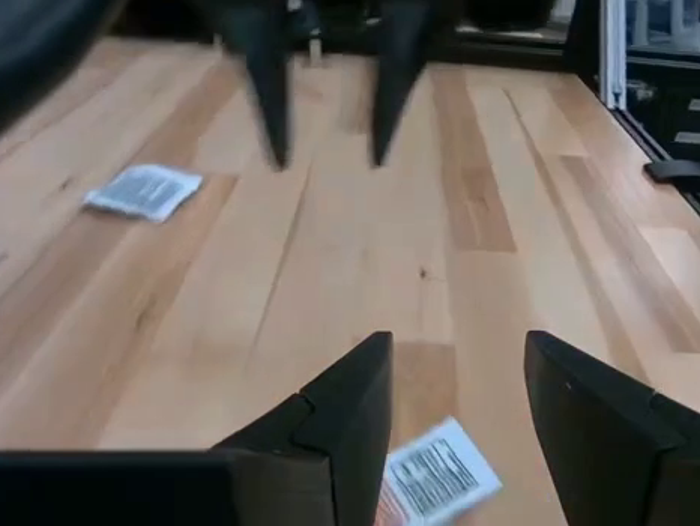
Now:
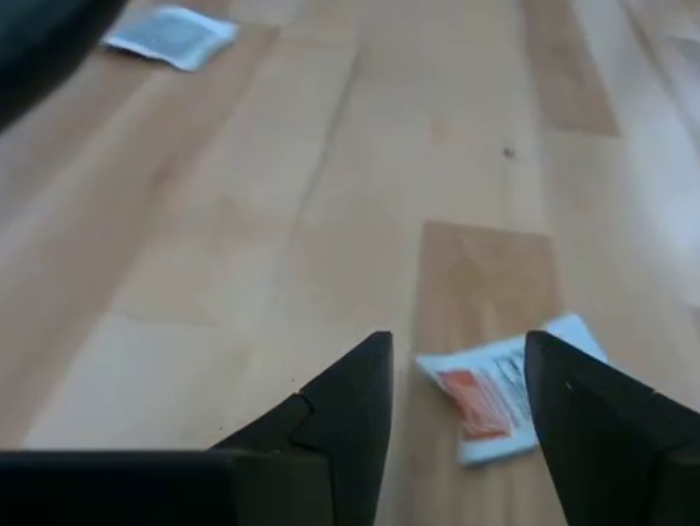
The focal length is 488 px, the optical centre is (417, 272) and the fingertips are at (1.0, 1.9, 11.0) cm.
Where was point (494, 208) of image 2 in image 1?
[411, 324]
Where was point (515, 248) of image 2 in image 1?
[426, 358]
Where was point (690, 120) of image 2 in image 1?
[571, 230]
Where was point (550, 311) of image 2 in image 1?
[450, 409]
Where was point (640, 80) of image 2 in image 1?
[534, 197]
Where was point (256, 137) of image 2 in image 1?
[220, 278]
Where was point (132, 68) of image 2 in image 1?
[116, 223]
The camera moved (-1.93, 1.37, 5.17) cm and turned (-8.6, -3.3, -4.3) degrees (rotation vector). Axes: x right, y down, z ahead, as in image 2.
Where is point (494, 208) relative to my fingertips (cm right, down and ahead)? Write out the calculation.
Same point in image 1: (411, 324)
Lens distortion: small
Corrected for the turn = (411, 324) rotated by (8.6, 3.3, 4.3) degrees = (438, 251)
Parallax in x = 438 - 494 = -56 px
Pixels from centre = 438 - 417 = 21 px
Depth = (focal length * move right - pixels from centre * move ahead) / parallax = (488 * (-1.93) - 21 * 5.17) / (-56) = (-941.84 - 108.57) / (-56) = -1050.41 / (-56) = 18.8 cm
Right of the camera = (x - centre x) * depth / focal length = (494 - 417) * 18.8 / 488 = 3.0 cm
Down from the camera = (y - centre y) * depth / focal length = (208 - 272) * 18.8 / 488 = -2.5 cm
Offset = (right, down, depth) - fingertips = (3.0, -2.5, 18.8) - (1.0, 1.9, 11.0) = (2.0, -4.4, 7.8) cm
Would closing now pinch that exact spot? no
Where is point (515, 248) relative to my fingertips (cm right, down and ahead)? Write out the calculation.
Same point in image 1: (426, 358)
Lens distortion: small
Corrected for the turn = (426, 358) rotated by (8.6, 3.3, 4.3) degrees = (450, 286)
Parallax in x = 450 - 515 = -65 px
Pixels from centre = 450 - 417 = 33 px
Depth = (focal length * move right - pixels from centre * move ahead) / parallax = (488 * (-1.93) - 33 * 5.17) / (-65) = (-941.84 - 170.61) / (-65) = -1112.45 / (-65) = 17.1 cm
Right of the camera = (x - centre x) * depth / focal length = (515 - 417) * 17.1 / 488 = 3.4 cm
Down from the camera = (y - centre y) * depth / focal length = (248 - 272) * 17.1 / 488 = -0.8 cm
Offset = (right, down, depth) - fingertips = (3.4, -0.8, 17.1) - (1.0, 1.9, 11.0) = (2.4, -2.7, 6.1) cm
Would closing now pinch that exact spot? no
